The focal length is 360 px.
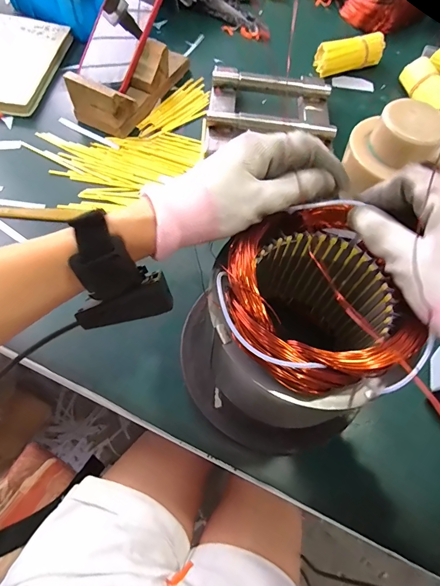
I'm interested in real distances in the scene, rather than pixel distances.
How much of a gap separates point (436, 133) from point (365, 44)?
32.8cm

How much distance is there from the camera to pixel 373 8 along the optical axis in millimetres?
690

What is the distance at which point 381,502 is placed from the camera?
33.8 cm

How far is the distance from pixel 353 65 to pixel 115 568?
0.80 meters

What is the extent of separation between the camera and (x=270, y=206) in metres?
0.23

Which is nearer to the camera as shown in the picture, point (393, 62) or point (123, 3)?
point (123, 3)

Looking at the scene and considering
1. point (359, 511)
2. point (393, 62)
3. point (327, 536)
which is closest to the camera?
point (359, 511)

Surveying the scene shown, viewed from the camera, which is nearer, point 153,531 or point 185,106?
point 153,531

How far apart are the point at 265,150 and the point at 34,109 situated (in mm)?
460

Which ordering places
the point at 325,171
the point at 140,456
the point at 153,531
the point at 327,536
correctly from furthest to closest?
the point at 327,536 → the point at 140,456 → the point at 153,531 → the point at 325,171

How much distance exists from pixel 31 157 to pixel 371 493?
1.860 ft

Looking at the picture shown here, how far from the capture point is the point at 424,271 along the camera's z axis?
208 millimetres

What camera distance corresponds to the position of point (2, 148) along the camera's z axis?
0.49 meters

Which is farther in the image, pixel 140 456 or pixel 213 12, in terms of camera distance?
pixel 213 12

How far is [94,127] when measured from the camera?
517 mm

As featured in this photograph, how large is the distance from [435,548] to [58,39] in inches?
32.33

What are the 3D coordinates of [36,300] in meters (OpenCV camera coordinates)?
(-0.119, 0.005, 0.233)

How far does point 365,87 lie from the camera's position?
600 mm

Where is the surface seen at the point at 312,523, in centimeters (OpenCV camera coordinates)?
(24.4, 61.0, 95.2)

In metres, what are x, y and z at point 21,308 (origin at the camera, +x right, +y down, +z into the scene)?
(-0.127, 0.010, 0.230)

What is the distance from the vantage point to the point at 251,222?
0.779 feet

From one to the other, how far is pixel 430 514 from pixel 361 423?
91 mm

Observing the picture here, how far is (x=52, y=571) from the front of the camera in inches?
16.54
